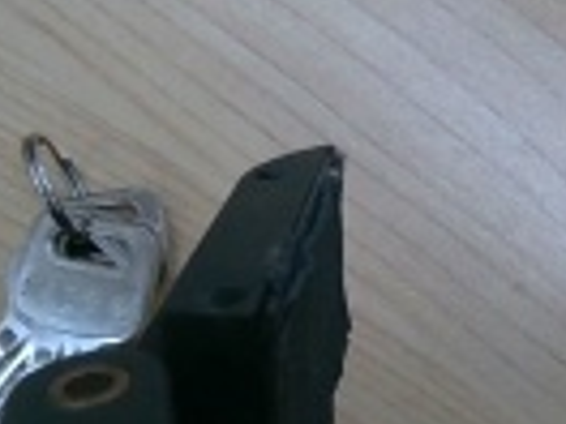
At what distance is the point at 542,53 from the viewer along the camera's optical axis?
16.4 cm

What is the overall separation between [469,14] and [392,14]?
1.4cm

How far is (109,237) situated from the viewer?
16.1cm

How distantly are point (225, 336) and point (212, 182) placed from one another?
0.329ft

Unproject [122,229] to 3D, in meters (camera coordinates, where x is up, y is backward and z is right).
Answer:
(-0.003, -0.161, -0.025)

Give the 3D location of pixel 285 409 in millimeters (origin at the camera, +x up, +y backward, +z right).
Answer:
(-16, -76, 1)

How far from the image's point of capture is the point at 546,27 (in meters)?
0.165

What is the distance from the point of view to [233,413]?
0.246 feet

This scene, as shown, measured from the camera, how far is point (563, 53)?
16.4 cm

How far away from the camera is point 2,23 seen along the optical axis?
0.186 m

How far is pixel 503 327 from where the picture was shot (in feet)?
0.516

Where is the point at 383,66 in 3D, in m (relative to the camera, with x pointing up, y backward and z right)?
(0.027, -0.170, 0.019)

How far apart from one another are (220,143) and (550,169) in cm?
6.0

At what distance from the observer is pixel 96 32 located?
7.16 inches

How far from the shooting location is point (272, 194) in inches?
3.66

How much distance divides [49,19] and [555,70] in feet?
0.311

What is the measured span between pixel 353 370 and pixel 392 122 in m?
0.044
